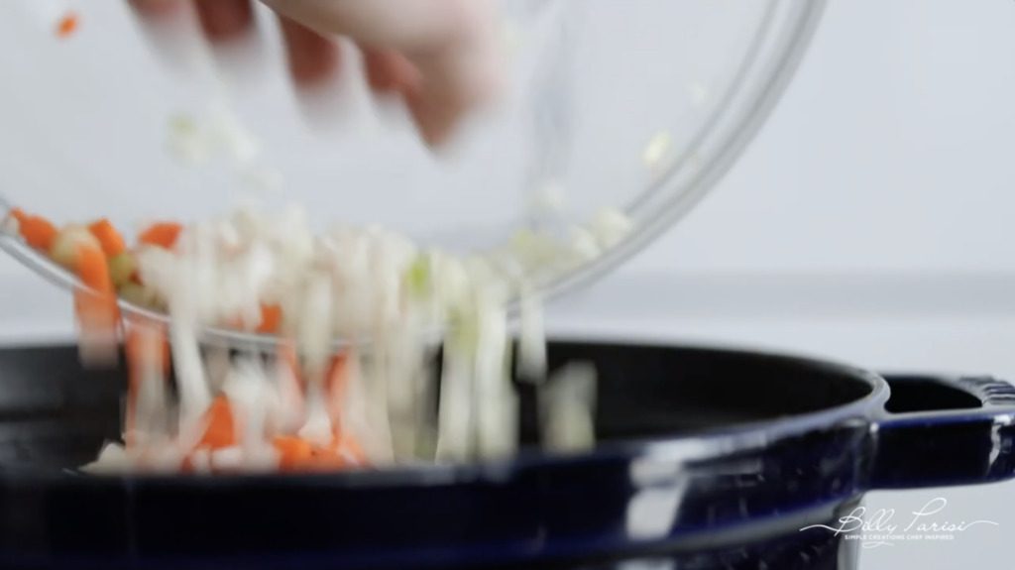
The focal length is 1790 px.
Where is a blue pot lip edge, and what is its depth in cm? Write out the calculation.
Position in the image: (539, 458)
Endpoints: (3, 477), (886, 398)
Span in the image = √((886 − 3)² + (477 − 398)²) = 887 px
Physical span ≈ 23.0 cm
Depth = focal length × physical span / span in the image = 1790 × 23.0 / 887 = 46.4 cm
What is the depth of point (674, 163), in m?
0.632
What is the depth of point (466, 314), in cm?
62.8
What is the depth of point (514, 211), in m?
0.610
